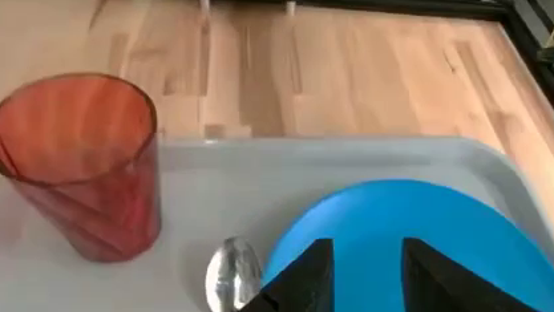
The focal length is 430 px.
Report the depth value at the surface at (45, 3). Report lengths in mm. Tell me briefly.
Estimated at 526 mm.
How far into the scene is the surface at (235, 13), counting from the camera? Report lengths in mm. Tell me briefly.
About 546 mm from the camera.
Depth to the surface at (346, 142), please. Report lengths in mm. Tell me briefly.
392 mm or so.
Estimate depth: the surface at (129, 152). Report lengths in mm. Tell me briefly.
About 304 mm from the camera.
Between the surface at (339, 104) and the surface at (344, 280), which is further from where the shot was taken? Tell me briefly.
The surface at (339, 104) is further away.
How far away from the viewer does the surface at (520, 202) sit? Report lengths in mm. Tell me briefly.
Close to 369 mm.
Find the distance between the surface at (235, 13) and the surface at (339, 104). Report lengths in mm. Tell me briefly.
About 187 mm apart.
